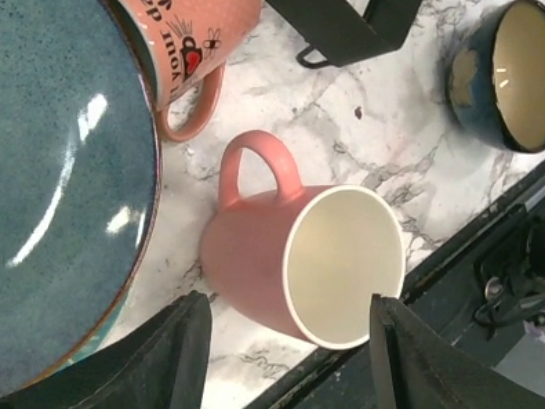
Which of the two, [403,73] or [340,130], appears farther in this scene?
[403,73]

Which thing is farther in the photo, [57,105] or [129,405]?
[57,105]

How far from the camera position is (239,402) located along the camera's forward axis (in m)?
0.350

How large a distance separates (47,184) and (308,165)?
185 mm

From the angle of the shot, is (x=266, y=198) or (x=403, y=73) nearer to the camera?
(x=266, y=198)

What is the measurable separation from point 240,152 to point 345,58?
11.0cm

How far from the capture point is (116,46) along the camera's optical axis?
246mm

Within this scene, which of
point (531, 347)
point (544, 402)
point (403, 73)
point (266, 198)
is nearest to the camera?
point (544, 402)

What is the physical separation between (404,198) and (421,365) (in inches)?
14.30

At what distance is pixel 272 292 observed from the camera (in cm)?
25.3

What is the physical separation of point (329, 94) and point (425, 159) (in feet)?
0.386

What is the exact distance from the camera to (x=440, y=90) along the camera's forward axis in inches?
18.41

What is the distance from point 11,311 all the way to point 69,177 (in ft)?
0.205

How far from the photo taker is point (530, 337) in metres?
0.561

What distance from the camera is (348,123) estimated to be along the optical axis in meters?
0.404

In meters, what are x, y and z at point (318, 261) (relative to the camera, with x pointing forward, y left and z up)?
(0.332, -0.028, -0.035)

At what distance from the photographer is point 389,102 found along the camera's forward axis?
1.410 ft

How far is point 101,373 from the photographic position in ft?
0.293

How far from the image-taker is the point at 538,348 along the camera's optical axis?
22.48 inches

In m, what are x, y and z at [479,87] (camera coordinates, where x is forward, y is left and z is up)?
(0.408, -0.159, 0.089)

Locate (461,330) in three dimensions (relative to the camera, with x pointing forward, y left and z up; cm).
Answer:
(48.8, -17.7, -11.8)

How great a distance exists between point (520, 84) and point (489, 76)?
0.328ft

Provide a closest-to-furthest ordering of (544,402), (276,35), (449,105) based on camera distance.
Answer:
(544,402)
(276,35)
(449,105)
